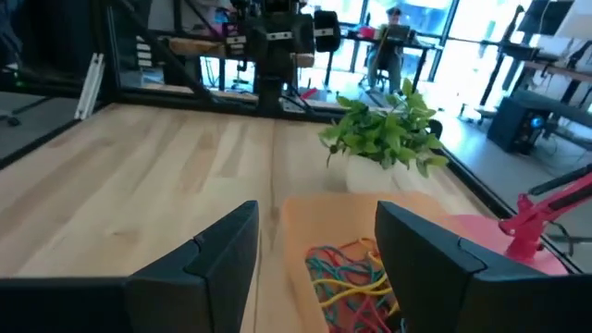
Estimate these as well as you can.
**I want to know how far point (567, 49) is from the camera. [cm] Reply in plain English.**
The camera is 299 centimetres from point (567, 49).

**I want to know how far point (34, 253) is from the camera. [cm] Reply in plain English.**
It's roughly 30 centimetres from the lens.

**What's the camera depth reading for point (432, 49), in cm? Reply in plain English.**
Somewhere near 425 centimetres.

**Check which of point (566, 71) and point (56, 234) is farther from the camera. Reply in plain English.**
Farther: point (566, 71)

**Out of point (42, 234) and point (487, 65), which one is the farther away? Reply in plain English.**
Farther: point (487, 65)

